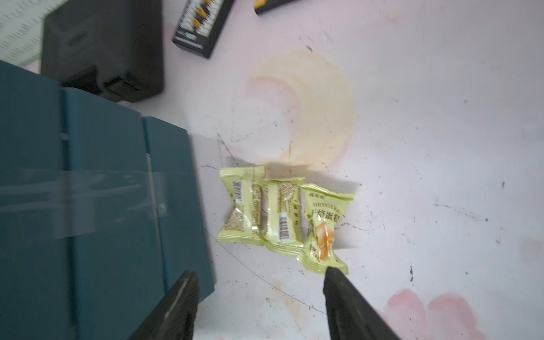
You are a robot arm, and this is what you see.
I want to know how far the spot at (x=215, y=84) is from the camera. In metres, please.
0.298 metres

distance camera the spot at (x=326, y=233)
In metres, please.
0.208 metres

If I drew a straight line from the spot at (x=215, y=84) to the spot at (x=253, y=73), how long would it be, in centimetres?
5.9 centimetres

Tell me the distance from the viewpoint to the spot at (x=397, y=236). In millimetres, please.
217 millimetres

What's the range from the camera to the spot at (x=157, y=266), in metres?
0.196 metres

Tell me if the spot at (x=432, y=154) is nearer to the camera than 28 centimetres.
Yep

